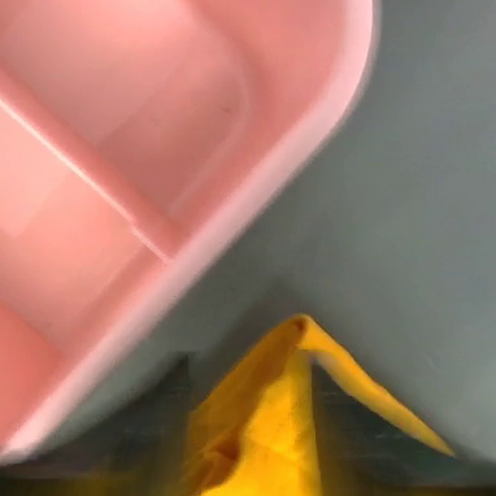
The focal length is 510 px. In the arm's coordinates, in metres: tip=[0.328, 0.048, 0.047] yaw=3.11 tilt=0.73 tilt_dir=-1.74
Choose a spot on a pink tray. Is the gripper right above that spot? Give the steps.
Pink tray: pixel (48, 153)
Spot straight below the gripper: (238, 339)
Error right in the image ≈ -0.061 m
Error up in the image ≈ 0.063 m
Image right, in the arm's axes = (cos(yaw), sin(yaw)) = (cos(3.11), sin(3.11)) = (-1.000, 0.032)
Image up, in the arm's axes = (-sin(yaw), cos(yaw)) = (-0.032, -1.000)
Move = error right * image right + error up * image up = -0.061 * (-1.000, 0.032) + 0.063 * (-0.032, -1.000) = (0.059, -0.065) m
Target = tip + move = (0.328, 0.048) + (0.059, -0.065) = (0.387, -0.017) m
Length of the move = sqrt(0.059^2 + (-0.065)^2) = 0.088 m
Lined up (within 0.02 m)? 0.088 >= 0.02, so no
